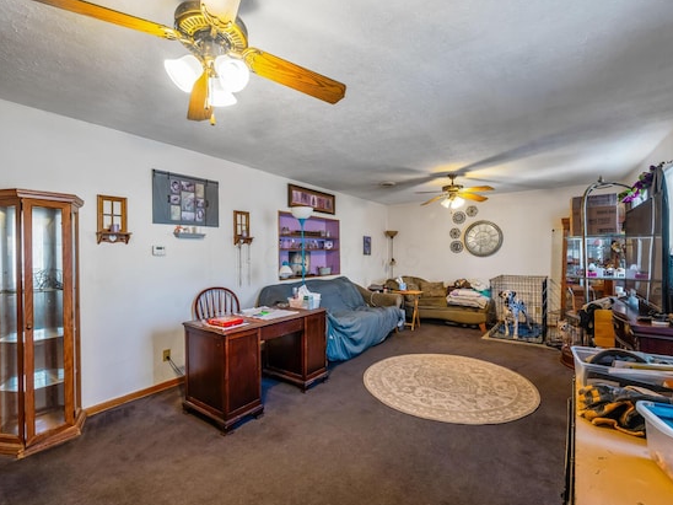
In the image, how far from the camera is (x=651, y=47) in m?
1.71

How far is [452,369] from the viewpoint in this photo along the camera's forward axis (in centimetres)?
357

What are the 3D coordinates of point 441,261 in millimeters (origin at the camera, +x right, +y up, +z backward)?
(2168, -180, -6542)

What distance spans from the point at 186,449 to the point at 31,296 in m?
1.50

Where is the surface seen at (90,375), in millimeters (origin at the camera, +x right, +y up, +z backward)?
(-2050, -1025, -2692)

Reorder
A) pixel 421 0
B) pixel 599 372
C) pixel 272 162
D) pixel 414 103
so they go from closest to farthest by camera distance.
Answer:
pixel 599 372, pixel 421 0, pixel 414 103, pixel 272 162

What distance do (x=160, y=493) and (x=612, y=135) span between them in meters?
4.54

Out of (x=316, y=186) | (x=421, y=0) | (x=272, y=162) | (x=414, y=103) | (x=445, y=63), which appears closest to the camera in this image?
(x=421, y=0)

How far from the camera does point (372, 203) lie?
22.0ft

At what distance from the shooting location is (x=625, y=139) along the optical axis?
3.11 m

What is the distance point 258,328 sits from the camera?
2629mm

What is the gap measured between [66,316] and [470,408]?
3.25m

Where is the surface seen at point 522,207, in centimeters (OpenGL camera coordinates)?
(337, 82, -573)

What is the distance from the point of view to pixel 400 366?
367 cm

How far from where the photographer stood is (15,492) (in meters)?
1.85

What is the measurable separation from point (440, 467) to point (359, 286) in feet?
12.5

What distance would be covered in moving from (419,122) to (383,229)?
4.51 m

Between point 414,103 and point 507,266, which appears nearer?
point 414,103

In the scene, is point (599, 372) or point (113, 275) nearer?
point (599, 372)

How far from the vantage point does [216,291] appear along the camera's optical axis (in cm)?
366

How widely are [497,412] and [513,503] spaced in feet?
3.28

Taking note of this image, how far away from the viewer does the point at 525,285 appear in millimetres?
5736

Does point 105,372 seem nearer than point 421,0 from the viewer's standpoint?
No
